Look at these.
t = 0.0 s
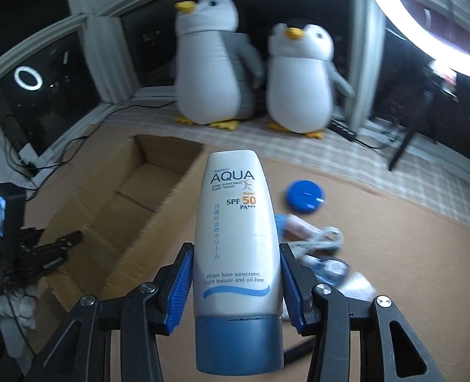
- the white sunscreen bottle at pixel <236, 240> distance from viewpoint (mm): 99
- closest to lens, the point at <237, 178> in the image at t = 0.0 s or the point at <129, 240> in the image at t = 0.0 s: point at <237, 178> in the image at t = 0.0 s
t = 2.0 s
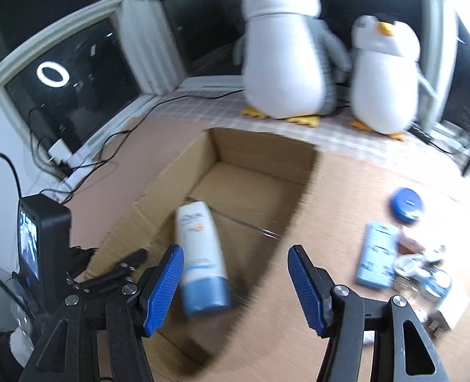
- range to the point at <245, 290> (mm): 194
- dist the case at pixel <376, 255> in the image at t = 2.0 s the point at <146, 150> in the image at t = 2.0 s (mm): 437
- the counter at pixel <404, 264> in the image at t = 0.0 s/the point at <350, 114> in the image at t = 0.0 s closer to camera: counter at pixel <404, 264> in the image at t = 0.0 s
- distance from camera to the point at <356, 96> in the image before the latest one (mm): 320
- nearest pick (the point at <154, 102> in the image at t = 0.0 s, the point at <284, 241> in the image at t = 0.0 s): point at <284, 241> in the image at t = 0.0 s
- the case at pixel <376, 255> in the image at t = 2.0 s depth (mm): 179
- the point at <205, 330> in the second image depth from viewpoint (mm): 174
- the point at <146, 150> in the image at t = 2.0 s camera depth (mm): 410
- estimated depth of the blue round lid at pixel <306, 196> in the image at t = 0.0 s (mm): 265
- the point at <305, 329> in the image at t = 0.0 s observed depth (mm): 62
